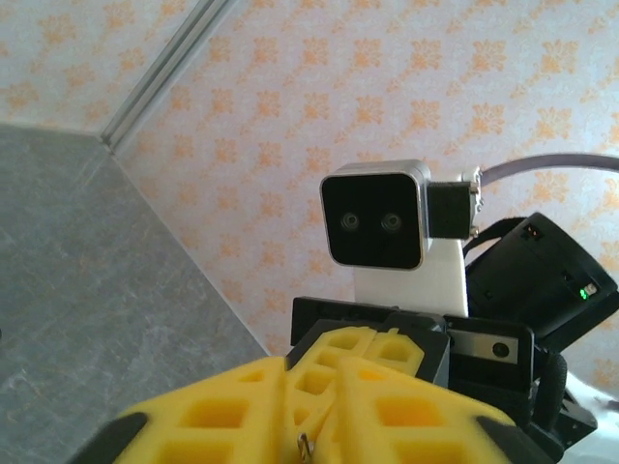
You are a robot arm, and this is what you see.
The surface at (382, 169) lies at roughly 15 centimeters from the camera.
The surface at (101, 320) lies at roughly 47 centimeters from the camera.
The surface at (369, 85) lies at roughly 64 centimeters from the camera.
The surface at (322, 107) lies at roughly 67 centimeters from the camera.
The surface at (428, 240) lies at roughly 16 centimeters from the camera.
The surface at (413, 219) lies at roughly 15 centimeters from the camera.
